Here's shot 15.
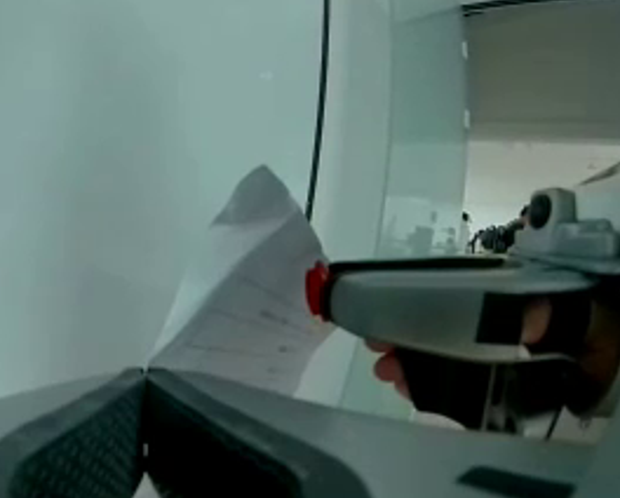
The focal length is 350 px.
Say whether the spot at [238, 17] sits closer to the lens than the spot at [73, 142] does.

No.

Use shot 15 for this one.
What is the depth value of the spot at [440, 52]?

1.303 m.

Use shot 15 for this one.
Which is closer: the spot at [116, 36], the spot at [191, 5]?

The spot at [116, 36].

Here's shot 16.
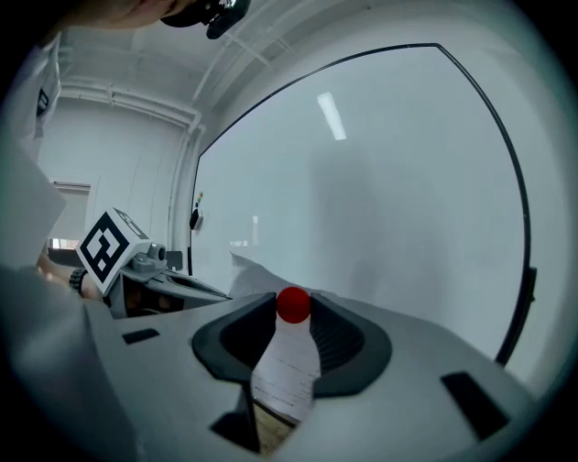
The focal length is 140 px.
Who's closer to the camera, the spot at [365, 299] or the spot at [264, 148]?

The spot at [365, 299].

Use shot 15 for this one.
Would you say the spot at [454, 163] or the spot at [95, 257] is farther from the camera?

The spot at [454, 163].

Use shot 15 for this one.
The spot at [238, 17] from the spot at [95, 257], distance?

0.325 m.

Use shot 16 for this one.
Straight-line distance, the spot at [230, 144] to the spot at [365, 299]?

0.623 m.

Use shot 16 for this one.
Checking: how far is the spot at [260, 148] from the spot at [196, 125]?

1.816 m.

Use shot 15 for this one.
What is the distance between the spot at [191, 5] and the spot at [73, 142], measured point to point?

0.202 m.

